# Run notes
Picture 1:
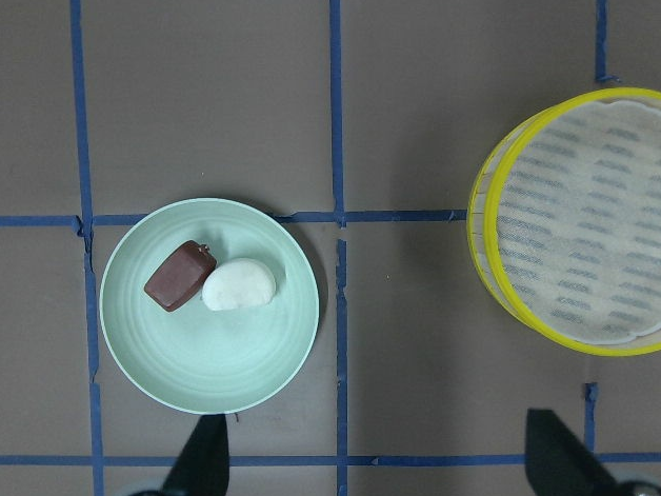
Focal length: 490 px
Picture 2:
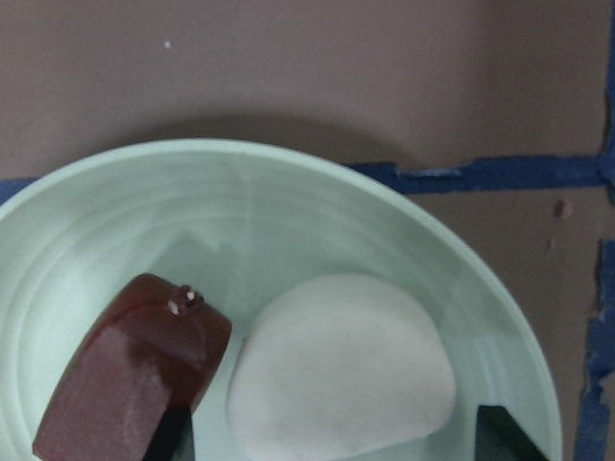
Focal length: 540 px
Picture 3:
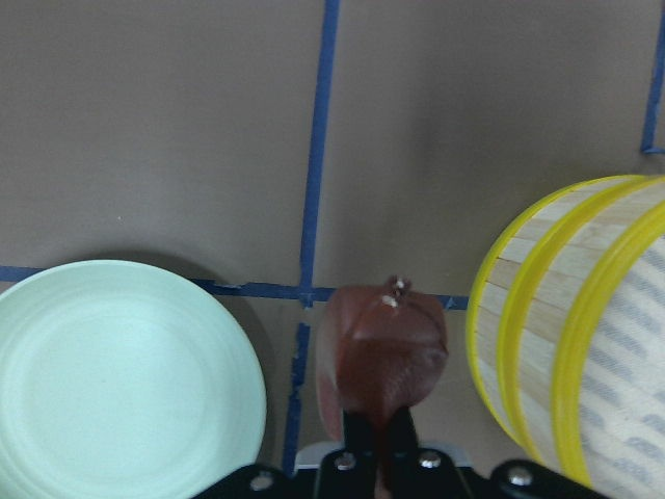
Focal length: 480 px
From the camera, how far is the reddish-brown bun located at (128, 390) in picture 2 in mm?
142mm.
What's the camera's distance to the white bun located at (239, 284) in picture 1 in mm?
433mm.
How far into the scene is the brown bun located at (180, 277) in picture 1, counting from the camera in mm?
430mm.
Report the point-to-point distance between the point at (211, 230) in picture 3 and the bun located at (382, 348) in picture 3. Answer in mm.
222mm.
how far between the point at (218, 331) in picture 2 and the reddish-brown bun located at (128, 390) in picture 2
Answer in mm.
29mm.
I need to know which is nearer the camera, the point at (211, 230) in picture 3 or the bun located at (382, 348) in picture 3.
The bun located at (382, 348) in picture 3.
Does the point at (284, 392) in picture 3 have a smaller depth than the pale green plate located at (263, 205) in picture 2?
No.
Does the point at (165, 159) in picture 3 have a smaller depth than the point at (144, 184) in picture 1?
Yes.
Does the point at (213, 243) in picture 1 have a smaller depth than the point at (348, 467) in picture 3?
No.
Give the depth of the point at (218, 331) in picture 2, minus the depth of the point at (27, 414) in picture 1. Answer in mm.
-333mm.
